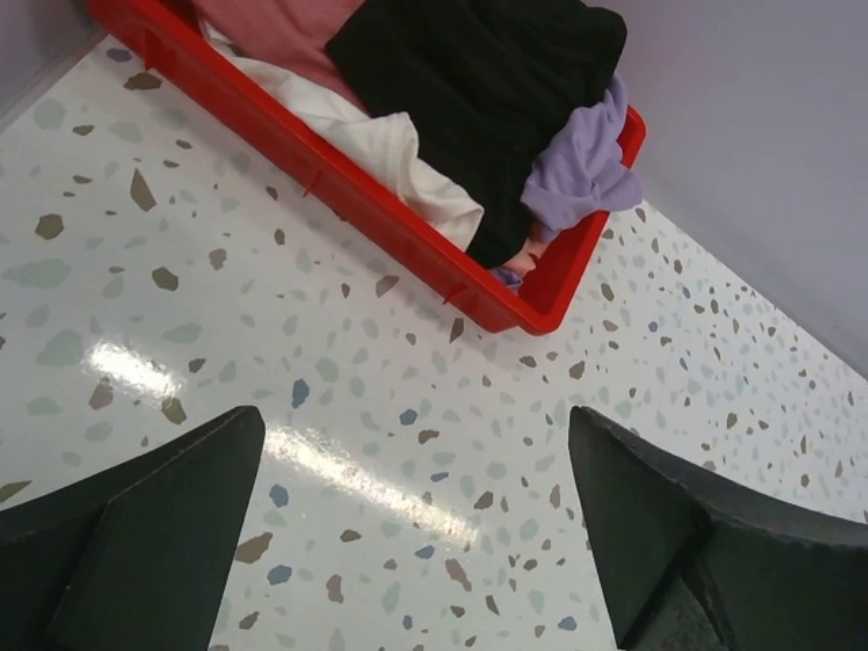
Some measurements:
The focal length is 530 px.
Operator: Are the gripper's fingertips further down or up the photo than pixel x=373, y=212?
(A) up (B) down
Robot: (B) down
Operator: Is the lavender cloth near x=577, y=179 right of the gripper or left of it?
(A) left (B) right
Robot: (B) right
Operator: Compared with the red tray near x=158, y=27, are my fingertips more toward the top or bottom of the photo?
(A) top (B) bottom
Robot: (B) bottom
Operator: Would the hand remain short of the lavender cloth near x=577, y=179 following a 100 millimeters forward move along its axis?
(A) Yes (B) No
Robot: (A) Yes
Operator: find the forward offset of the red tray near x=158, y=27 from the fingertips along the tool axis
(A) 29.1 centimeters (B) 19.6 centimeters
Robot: (A) 29.1 centimeters
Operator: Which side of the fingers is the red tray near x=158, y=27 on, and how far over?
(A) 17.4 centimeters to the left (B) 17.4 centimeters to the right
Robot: (A) 17.4 centimeters to the left
